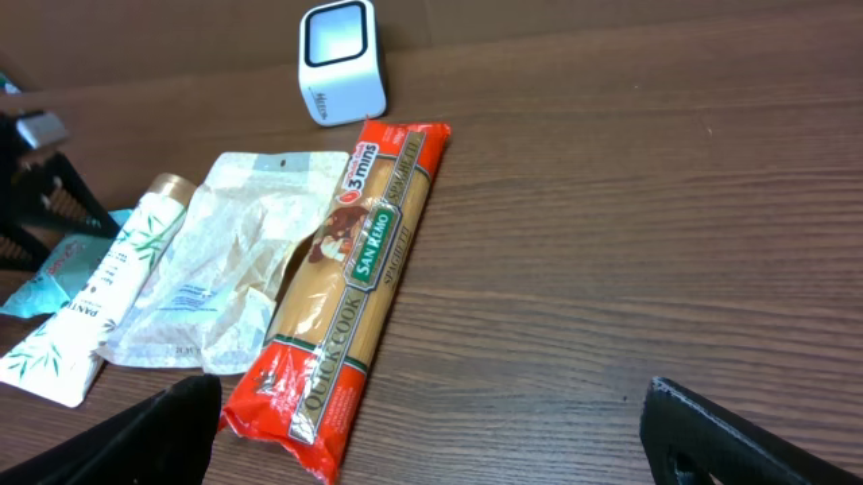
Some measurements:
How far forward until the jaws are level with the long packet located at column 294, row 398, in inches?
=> About 5.1 in, forward only.
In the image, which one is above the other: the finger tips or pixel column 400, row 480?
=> In the image, the finger tips are above pixel column 400, row 480.
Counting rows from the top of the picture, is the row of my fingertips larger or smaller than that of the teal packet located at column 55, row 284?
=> The row number is larger for the fingertips.
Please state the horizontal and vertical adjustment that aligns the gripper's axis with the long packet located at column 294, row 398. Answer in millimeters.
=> The in-plane displacement from the gripper axis to the long packet located at column 294, row 398 amounts to 82 mm left and 127 mm down.
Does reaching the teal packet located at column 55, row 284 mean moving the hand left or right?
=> Looks like left.
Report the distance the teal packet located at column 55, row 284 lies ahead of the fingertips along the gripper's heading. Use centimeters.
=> About 25.8 cm.
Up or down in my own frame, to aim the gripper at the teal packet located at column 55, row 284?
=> For pointing at the teal packet located at column 55, row 284, the required vertical shift in the gripper frame is down.
